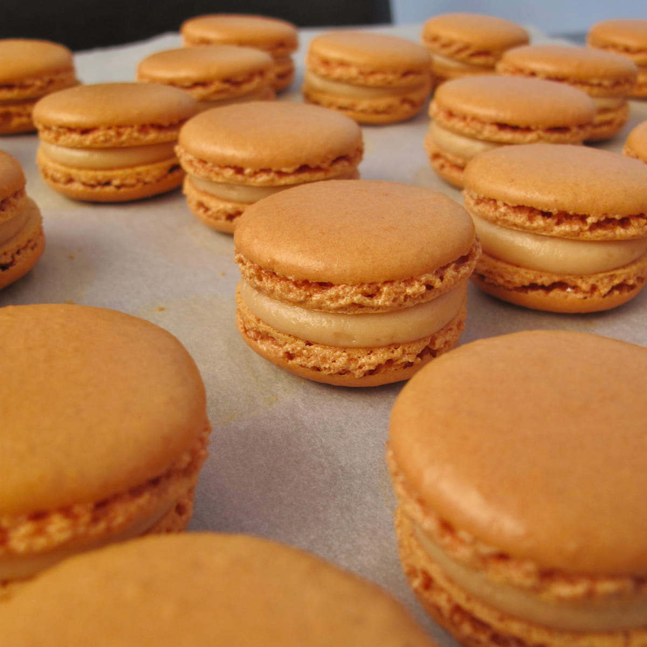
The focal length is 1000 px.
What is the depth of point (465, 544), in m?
0.14
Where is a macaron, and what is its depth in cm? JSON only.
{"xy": [353, 279], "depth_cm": 17.9}
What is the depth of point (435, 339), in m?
0.19
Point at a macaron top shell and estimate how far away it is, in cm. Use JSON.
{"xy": [353, 232], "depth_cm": 18.5}
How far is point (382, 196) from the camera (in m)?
0.20
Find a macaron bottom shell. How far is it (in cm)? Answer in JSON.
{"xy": [345, 357], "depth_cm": 18.6}
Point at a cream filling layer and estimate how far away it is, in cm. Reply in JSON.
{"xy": [357, 323], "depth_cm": 18.4}
